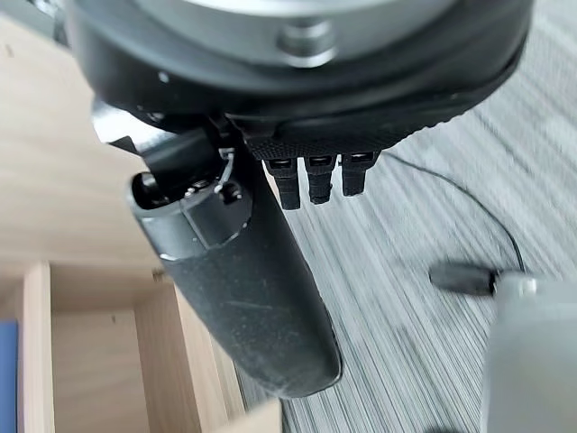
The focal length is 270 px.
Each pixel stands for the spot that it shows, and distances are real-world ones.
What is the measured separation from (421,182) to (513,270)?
0.24 meters

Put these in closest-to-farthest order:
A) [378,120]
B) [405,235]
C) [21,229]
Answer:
[378,120] < [21,229] < [405,235]

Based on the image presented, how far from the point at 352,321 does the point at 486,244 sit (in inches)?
12.64

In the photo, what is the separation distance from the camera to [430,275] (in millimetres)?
579

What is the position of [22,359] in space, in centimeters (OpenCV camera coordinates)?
(-48.2, 24.4, 49.2)

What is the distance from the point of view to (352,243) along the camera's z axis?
0.69 metres

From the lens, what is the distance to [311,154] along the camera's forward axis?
0.251ft

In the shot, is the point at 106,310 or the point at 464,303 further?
the point at 106,310

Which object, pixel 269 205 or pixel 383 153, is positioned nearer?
pixel 269 205

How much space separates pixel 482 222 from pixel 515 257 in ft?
0.27

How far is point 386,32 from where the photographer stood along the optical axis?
4.6cm

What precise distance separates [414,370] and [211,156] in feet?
2.13

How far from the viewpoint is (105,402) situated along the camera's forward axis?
2.333ft

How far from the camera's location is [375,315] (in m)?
0.62

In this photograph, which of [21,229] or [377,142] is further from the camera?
[21,229]

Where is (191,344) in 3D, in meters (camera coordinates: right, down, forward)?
(-0.263, 0.325, 0.751)

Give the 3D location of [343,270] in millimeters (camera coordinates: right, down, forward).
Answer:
(141, 112, 683)

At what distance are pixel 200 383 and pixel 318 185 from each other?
75.8cm

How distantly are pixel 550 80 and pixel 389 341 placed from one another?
2.013 feet

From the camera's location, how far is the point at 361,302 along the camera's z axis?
64.4cm

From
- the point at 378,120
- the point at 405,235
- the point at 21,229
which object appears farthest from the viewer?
the point at 405,235

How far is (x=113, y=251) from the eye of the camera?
1.851 feet

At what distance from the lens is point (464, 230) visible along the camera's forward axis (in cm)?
56.2
